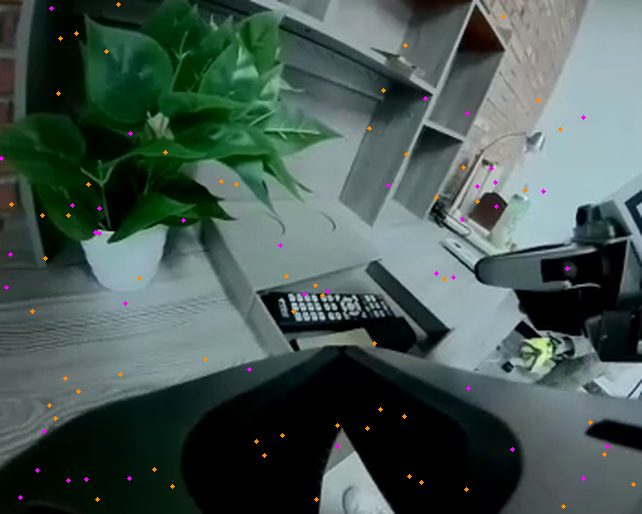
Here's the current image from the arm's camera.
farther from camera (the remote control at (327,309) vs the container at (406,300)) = the container
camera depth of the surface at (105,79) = 13.9 cm
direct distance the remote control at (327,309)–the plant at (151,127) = 27.5 cm
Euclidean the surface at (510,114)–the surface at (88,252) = 162.2 cm
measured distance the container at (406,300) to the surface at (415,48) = 52.4 cm
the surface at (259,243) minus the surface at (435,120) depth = -34.2 cm
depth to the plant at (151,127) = 18.4 cm
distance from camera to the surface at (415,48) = 47.6 cm
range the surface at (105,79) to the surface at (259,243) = 26.6 cm
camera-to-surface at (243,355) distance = 29.4 cm
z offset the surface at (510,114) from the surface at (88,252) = 84.8 cm
